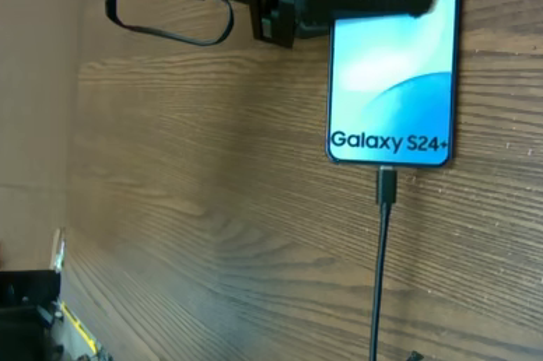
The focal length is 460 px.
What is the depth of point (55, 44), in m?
0.763
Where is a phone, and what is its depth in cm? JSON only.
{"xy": [392, 80], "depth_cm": 27.8}
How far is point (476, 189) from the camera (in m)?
0.269
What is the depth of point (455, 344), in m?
0.278
